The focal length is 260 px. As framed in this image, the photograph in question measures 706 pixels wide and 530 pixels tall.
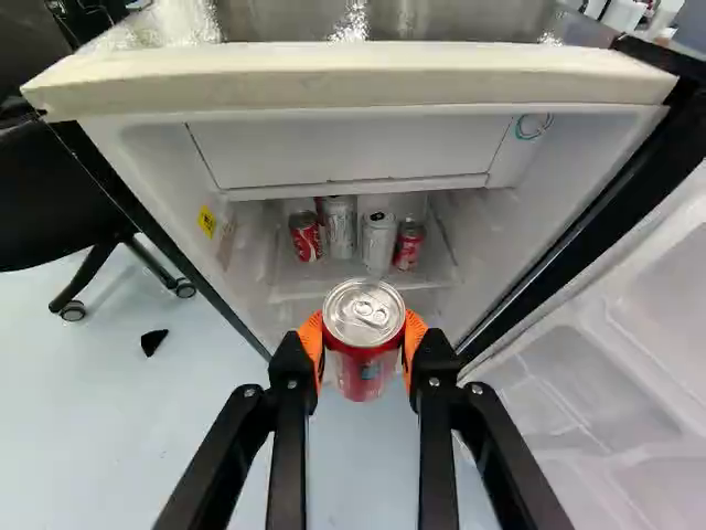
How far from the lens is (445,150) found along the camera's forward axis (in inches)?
11.63

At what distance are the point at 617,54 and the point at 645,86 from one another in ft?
0.132

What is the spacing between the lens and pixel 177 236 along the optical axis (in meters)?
0.253

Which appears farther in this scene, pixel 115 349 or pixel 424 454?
pixel 115 349

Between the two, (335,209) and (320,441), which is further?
(320,441)

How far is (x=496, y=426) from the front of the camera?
0.105 meters

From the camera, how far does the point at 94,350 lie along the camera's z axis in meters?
0.850

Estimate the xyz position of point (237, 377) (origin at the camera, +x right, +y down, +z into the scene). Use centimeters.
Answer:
(-39.0, 32.0, 81.7)

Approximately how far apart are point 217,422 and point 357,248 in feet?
1.561

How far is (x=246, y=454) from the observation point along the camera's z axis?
113 millimetres

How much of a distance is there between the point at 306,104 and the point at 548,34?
9.42 inches

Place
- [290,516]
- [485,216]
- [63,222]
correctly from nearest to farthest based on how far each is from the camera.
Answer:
[290,516] → [485,216] → [63,222]

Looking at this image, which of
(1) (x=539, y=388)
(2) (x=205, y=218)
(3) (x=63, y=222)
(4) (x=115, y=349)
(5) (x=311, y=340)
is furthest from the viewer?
(4) (x=115, y=349)

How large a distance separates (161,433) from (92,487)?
0.192 meters

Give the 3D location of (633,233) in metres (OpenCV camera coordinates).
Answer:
(0.243, -0.036, 0.232)

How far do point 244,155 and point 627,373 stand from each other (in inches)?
16.98

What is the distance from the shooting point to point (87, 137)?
6.77 inches

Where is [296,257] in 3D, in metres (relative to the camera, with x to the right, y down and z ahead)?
(-0.142, -0.035, 0.560)

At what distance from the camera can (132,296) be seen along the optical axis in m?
0.968

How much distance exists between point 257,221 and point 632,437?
56.0 centimetres

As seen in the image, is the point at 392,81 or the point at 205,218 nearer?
the point at 392,81

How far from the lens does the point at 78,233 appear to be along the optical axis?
0.576m

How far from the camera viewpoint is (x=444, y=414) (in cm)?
11.1
